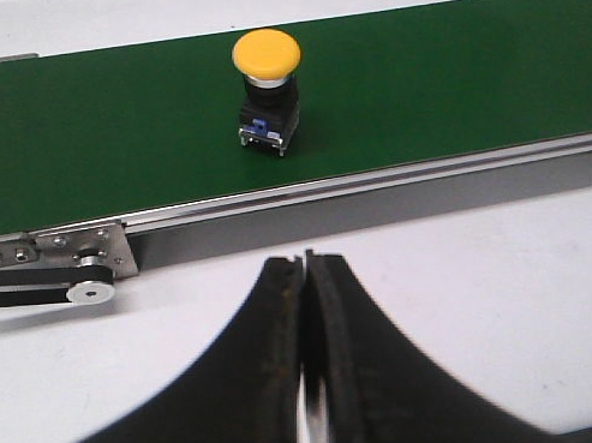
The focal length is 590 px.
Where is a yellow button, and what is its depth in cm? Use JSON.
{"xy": [267, 54], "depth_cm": 32.5}
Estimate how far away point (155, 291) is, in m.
0.397
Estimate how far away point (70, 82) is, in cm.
41.9
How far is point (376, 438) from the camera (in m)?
0.061
